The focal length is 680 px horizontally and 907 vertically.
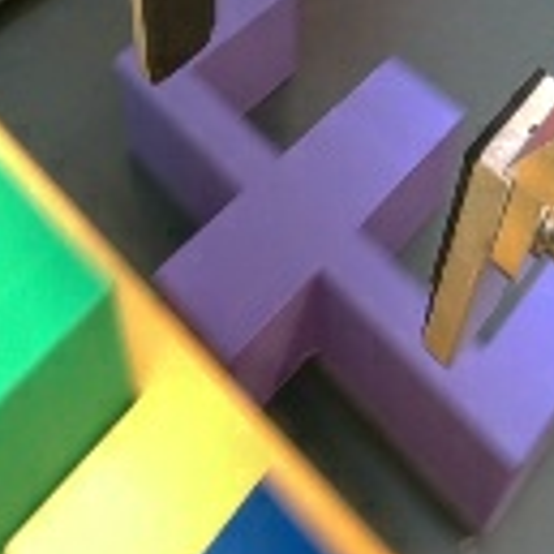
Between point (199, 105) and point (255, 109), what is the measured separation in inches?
1.90

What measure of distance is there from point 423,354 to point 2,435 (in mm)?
103

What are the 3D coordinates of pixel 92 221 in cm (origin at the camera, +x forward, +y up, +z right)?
(22.9, 1.4, -6.3)

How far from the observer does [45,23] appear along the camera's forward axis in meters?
0.280

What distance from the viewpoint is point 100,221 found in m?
0.229

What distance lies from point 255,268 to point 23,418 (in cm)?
8.4

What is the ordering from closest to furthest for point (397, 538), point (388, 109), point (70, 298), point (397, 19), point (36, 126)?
point (70, 298)
point (397, 538)
point (388, 109)
point (36, 126)
point (397, 19)

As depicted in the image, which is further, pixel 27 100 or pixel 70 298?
pixel 27 100

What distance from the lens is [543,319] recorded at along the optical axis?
6.96 inches

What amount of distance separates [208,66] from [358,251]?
0.255ft

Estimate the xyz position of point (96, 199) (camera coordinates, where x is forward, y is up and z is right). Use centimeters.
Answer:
(23.4, 2.0, -6.3)

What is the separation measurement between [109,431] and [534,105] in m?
0.091

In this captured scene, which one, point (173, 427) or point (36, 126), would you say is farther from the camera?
point (36, 126)

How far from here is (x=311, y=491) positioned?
12.7 cm

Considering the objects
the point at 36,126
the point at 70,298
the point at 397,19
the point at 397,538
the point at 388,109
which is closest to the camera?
the point at 70,298

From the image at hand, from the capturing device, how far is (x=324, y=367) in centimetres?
20.4

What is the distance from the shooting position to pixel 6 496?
0.115 meters

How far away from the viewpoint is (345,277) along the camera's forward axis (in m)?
0.182

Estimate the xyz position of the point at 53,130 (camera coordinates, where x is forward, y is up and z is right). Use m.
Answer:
(0.250, 0.041, -0.083)

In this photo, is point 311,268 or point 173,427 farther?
point 311,268

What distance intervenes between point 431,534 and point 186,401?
8.2 centimetres

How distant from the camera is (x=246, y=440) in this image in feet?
0.431

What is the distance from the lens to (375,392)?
0.621ft
